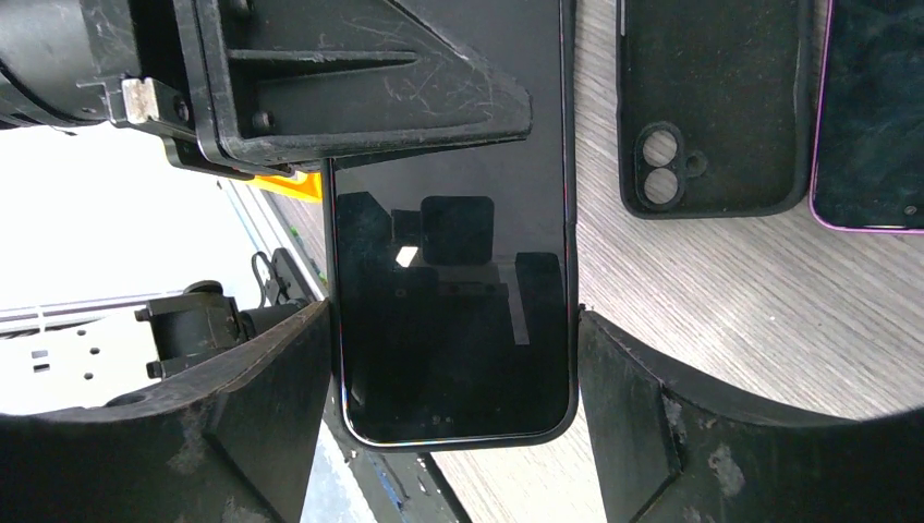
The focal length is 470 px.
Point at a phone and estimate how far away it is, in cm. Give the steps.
Pixel: (453, 262)
Endpoints: (328, 227), (574, 223)
Size in pixels = sqrt((574 - 328)**2 + (227 - 223)**2) = 246 px
Real size ~ 7.3 cm
Distance from the camera = focal length * real size / size in pixels = 470 * 7.3 / 246 = 13.9 cm
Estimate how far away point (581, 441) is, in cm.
27.0
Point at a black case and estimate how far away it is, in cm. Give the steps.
Pixel: (714, 57)
Endpoints: (617, 109), (810, 109)
Size in pixels = 810 - 617 = 193 px
Real size ~ 7.9 cm
Distance from the camera = focal length * real size / size in pixels = 470 * 7.9 / 193 = 19.2 cm
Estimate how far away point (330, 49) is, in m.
0.120
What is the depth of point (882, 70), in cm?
16.0
